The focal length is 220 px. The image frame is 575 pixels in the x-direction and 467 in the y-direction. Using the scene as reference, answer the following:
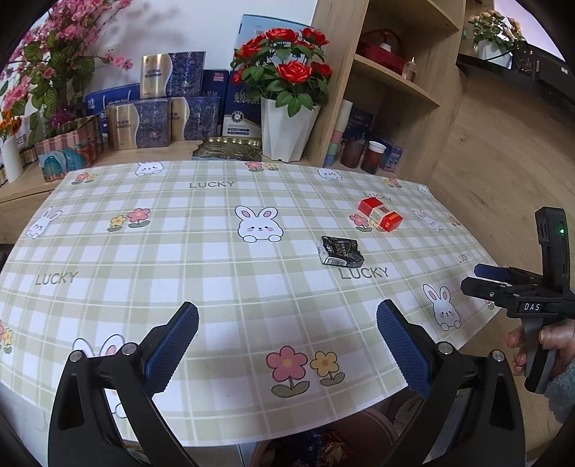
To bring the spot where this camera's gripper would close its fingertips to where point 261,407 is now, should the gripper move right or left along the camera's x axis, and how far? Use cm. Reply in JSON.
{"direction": "left", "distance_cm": 2.2}

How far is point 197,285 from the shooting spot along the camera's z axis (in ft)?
0.802

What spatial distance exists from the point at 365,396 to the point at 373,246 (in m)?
0.258

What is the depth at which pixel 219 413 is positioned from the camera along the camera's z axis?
0.474ft

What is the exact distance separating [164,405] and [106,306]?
133 mm

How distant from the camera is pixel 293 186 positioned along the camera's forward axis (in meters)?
0.479

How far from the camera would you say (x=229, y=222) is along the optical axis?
0.343 metres

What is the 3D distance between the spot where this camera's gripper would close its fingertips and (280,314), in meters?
0.122

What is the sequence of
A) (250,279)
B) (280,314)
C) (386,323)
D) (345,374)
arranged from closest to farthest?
(386,323), (345,374), (280,314), (250,279)

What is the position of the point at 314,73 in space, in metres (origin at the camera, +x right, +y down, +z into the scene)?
(0.082, -0.463, 0.491)

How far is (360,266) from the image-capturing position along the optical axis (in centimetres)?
32.1

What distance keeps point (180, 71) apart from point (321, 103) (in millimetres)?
464

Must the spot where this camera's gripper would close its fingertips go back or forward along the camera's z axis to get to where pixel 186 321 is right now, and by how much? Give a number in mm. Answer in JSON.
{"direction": "back", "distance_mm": 37}

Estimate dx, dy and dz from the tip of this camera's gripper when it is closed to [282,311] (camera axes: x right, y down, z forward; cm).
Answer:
(-0.4, 4.9, 11.3)

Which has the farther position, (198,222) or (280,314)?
(198,222)

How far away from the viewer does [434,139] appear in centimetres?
65.4

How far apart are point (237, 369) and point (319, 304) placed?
0.127m

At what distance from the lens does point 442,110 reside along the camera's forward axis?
0.566 metres

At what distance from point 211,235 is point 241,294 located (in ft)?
0.366

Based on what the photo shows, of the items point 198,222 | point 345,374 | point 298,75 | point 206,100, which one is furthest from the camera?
point 206,100

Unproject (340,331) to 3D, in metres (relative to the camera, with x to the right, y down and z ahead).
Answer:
(0.064, 0.108, 0.237)

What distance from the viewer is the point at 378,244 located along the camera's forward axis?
1.255 ft

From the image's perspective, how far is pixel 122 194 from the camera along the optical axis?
1.118 ft

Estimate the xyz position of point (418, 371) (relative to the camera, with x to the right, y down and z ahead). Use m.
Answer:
(0.051, 0.051, 0.061)

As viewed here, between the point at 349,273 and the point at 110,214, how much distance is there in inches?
16.11

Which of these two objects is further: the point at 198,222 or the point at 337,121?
the point at 337,121

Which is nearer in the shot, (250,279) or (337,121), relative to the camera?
(250,279)
